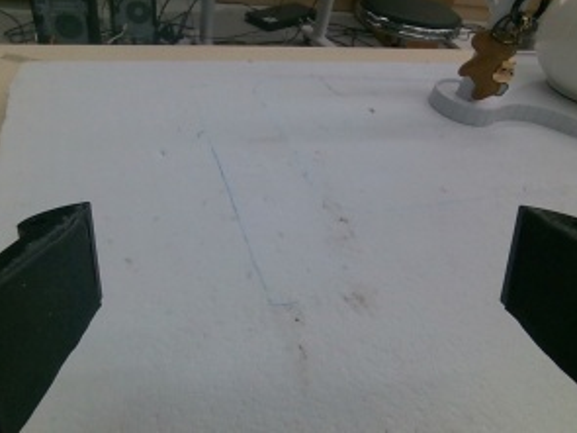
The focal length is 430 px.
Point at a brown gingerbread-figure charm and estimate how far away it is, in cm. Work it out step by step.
Position in the image: (489, 67)
Edge pixels: (474, 99), (499, 41)
Size in pixels = √((499 − 474)² + (99 − 41)²) = 63 px
Physical size ≈ 4.9 cm
Distance = focal length × physical size / size in pixels = 430 × 4.9 / 63 = 33.4 cm
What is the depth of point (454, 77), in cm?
43.2
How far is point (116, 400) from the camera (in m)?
0.158
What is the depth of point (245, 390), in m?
0.167
